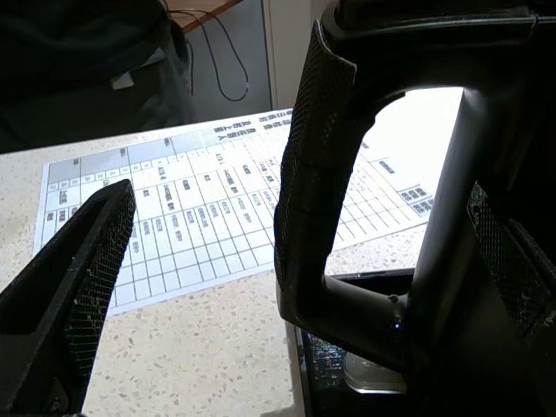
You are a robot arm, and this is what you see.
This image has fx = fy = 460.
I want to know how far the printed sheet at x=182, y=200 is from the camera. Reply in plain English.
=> The distance from the camera to the printed sheet at x=182, y=200 comes out to 35.9 centimetres.
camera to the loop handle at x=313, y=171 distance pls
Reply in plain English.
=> The loop handle at x=313, y=171 lies at roughly 11.8 centimetres from the camera.
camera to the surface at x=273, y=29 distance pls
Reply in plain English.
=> From where the picture was taken, the surface at x=273, y=29 is about 160.7 centimetres away.
